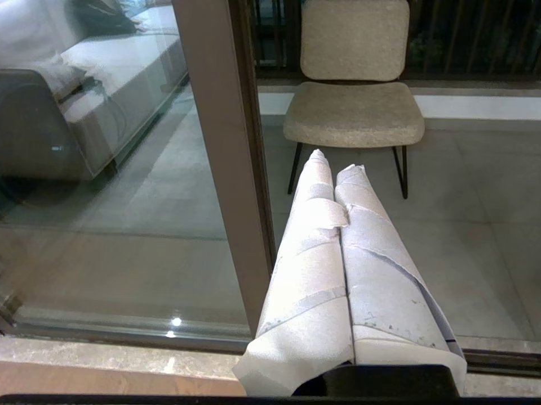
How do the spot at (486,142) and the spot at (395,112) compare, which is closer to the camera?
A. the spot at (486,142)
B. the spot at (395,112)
B. the spot at (395,112)
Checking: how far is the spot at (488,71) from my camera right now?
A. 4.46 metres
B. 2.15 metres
B. 2.15 metres
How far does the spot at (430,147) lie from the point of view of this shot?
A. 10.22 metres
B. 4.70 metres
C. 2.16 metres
C. 2.16 metres
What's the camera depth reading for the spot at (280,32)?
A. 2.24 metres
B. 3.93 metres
A. 2.24 metres
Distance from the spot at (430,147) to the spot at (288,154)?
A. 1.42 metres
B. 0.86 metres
B. 0.86 metres
